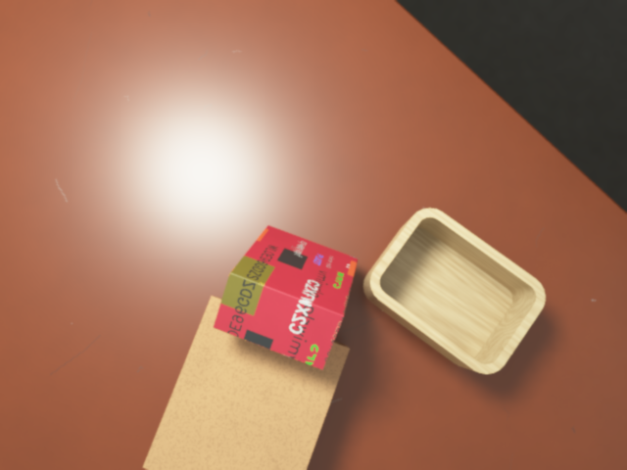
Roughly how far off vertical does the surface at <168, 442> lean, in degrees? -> 90
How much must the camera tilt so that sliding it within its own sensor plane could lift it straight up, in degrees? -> 82
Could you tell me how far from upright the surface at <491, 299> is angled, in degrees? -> 90
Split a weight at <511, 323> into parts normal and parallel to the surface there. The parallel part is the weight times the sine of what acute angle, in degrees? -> 90
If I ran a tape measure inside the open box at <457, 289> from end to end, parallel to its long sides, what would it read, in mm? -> 81
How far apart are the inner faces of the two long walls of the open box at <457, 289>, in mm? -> 54
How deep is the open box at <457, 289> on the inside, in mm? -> 39
